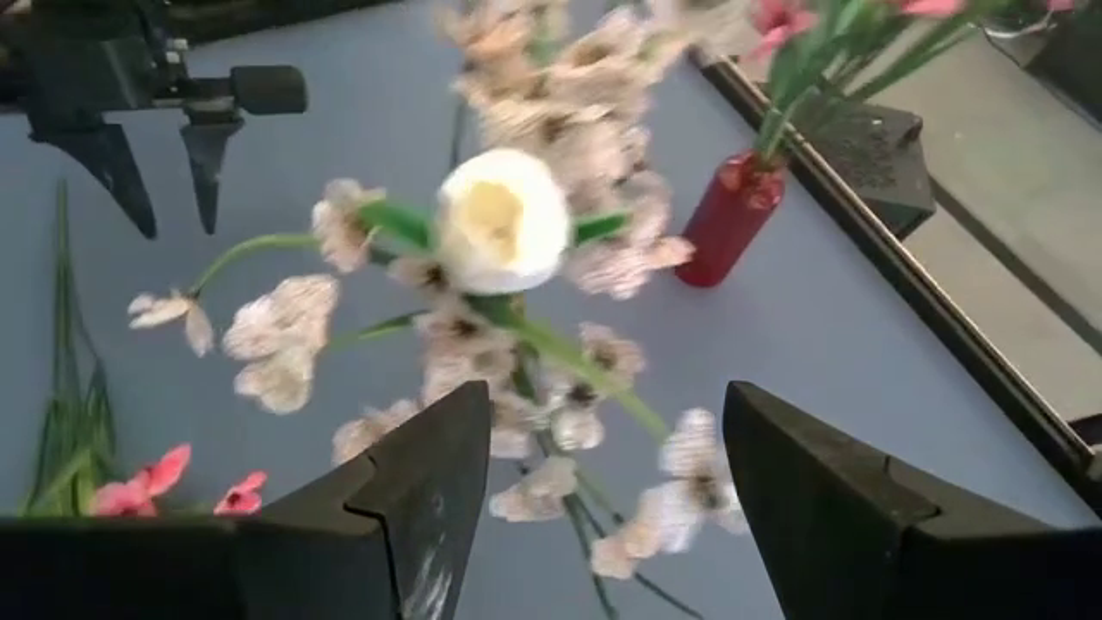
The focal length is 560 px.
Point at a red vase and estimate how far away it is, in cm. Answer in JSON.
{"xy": [729, 217], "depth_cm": 41.2}
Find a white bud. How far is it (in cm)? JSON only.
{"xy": [500, 217], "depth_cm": 12.5}
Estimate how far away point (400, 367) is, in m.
0.43
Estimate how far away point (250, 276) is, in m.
0.46
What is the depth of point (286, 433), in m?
0.40
